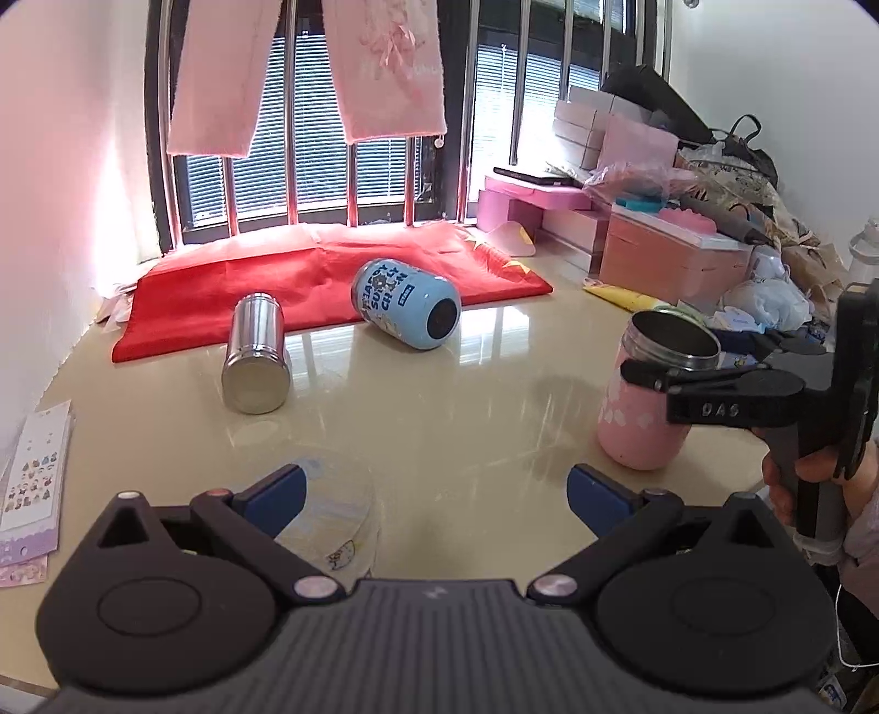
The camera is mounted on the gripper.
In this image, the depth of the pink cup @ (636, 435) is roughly 11.3 in.
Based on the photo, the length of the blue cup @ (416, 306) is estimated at 5.2 in.
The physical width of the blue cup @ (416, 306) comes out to 3.1 in.
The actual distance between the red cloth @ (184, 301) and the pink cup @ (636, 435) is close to 23.5 in.
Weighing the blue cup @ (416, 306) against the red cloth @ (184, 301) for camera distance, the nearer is the blue cup.
